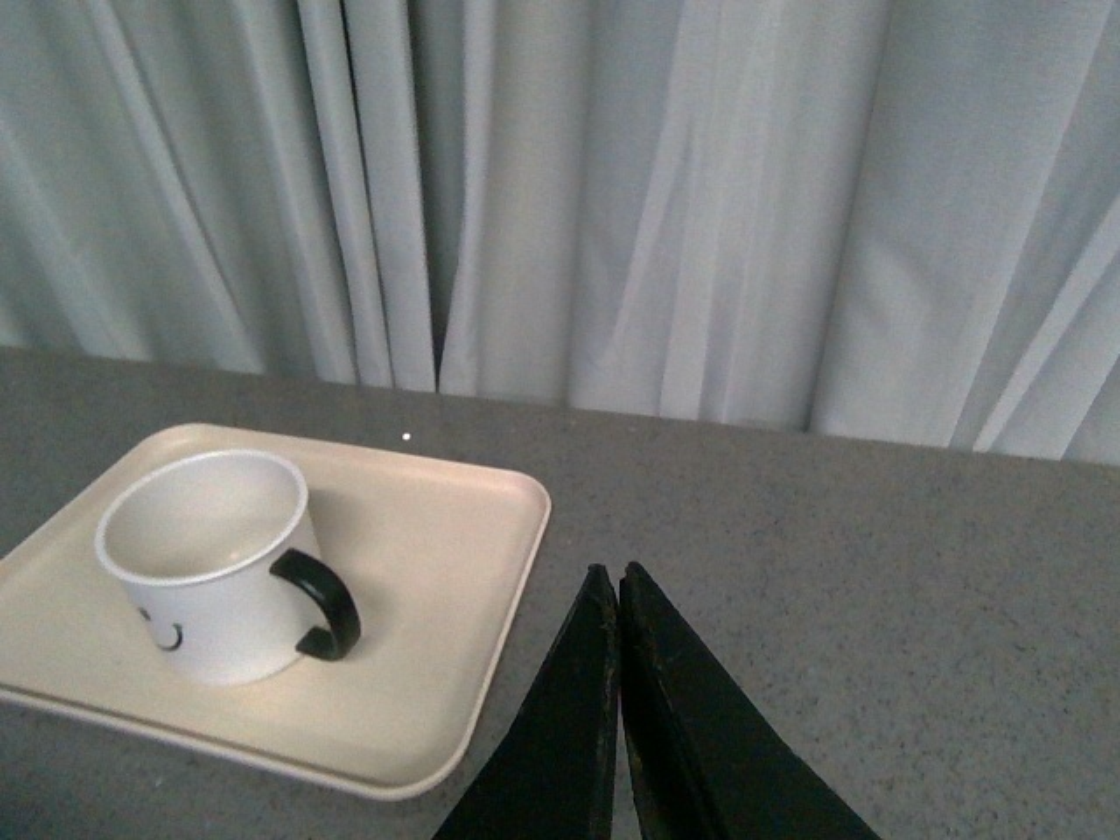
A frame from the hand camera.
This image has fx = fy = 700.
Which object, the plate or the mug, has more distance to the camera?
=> the plate
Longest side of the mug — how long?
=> approximately 118 mm
